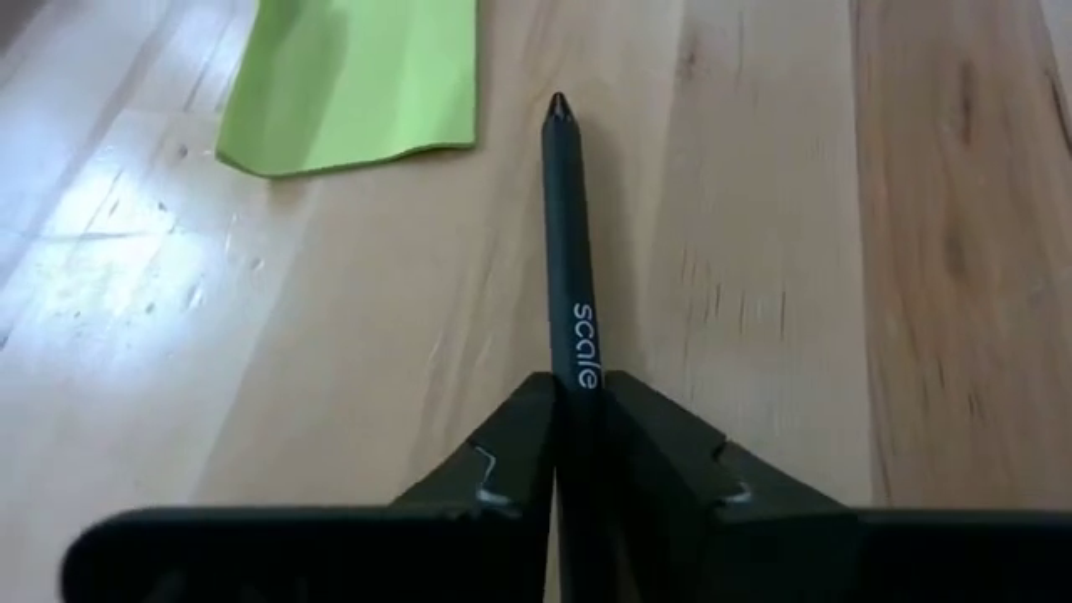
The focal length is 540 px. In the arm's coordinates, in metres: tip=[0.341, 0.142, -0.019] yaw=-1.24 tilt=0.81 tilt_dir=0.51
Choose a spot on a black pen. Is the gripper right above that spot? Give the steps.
Black pen: pixel (565, 252)
Going straight down, the gripper lands at: (589, 400)
Offset right in the picture ≈ -0.002 m
Offset up in the picture ≈ 0.025 m
Picture right, in the arm's axes = (cos(yaw), sin(yaw)) = (cos(-1.24), sin(-1.24)) = (0.325, -0.946)
Picture up, in the arm's axes = (-sin(yaw), cos(yaw)) = (0.946, 0.325)
Move = offset right × picture right + offset up × picture up = -0.002 × (0.325, -0.946) + 0.025 × (0.946, 0.325) = (0.023, 0.010) m
New position = tip + move = (0.341, 0.142) + (0.023, 0.010) = (0.364, 0.152) m
Distance to move = √(0.023² + 0.010²) = 0.025 m
Lined up (within 0.02 m)? 0.025 ≥ 0.02, so no
